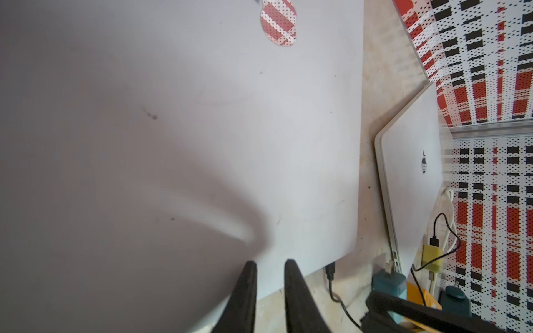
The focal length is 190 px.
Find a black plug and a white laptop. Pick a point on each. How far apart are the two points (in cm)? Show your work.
Black plug: at (330, 268), depth ≈ 15.9 cm
White laptop: at (408, 141), depth ≈ 26.7 cm
Difference in the image plane ≈ 18.6 cm
Depth difference = 26.7 - 15.9 = 10.8 cm
Straight-line distance = √(difference in the image plane² + depth difference²) = √(18.6² + 10.8²) = 21.5 cm
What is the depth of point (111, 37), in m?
0.063
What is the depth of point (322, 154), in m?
0.137
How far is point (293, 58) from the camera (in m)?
0.118
